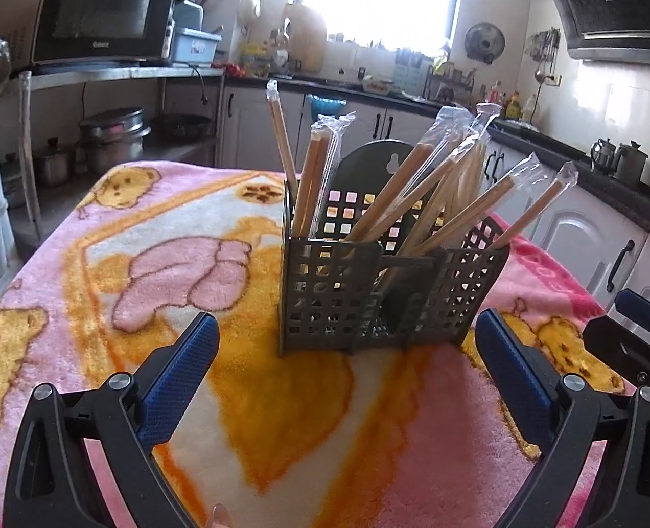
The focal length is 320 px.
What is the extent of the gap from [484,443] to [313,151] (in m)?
0.23

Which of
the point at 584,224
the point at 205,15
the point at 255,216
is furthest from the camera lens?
the point at 205,15

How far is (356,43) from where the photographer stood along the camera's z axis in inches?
66.20

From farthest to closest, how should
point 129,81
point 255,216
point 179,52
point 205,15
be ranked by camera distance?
point 205,15 → point 129,81 → point 179,52 → point 255,216

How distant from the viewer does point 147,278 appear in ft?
0.95

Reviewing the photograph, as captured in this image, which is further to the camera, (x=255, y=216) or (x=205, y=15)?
(x=205, y=15)

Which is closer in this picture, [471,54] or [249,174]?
[249,174]

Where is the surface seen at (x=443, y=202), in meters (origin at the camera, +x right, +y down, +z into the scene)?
(0.087, -0.044, 0.217)

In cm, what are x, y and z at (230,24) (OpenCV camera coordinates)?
(-57.7, -135.5, 137.4)

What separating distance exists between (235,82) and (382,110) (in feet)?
2.48

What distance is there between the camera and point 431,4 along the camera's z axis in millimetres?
1529

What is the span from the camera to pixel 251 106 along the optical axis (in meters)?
1.41

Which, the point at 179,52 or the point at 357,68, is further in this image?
the point at 357,68

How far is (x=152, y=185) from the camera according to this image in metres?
0.49

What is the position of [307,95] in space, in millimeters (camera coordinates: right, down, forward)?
(-90, -801, 1354)

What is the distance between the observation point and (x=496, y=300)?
0.34 m

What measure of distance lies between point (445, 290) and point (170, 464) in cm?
23.5

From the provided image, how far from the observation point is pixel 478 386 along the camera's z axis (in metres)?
0.24

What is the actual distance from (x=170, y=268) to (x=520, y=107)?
2.06 metres

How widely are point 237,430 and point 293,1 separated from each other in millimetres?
2317

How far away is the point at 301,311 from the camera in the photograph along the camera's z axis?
0.23 m

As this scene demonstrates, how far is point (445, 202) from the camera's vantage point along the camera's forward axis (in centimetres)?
22.0

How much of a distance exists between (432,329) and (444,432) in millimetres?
96
